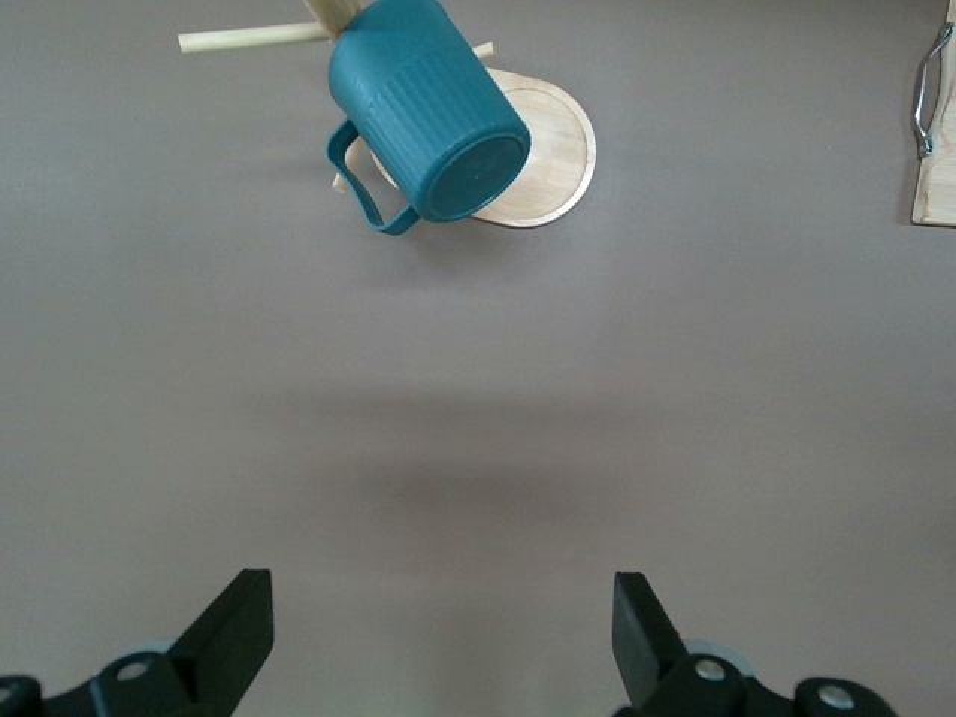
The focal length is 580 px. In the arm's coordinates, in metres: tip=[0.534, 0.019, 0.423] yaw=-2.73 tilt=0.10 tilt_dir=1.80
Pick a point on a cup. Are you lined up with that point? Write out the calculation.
Cup: at (426, 121)
Where the gripper would land: (480, 346)
Error right in the image: about -0.018 m
Error up in the image: about 0.158 m
Image right, in the arm's axes = (cos(yaw), sin(yaw)) = (cos(-2.73), sin(-2.73)) = (-0.916, -0.400)
Image up, in the arm's axes = (-sin(yaw), cos(yaw)) = (0.400, -0.916)
Move = error right * image right + error up * image up = -0.018 * (-0.916, -0.400) + 0.158 * (0.400, -0.916) = (0.080, -0.138) m
Goal = tip + move = (0.534, 0.019) + (0.080, -0.138) = (0.614, -0.119) m
Distance to move = sqrt(0.080^2 + (-0.138)^2) = 0.160 m
Lined up (within 0.02 m)? 0.160 >= 0.02, so no
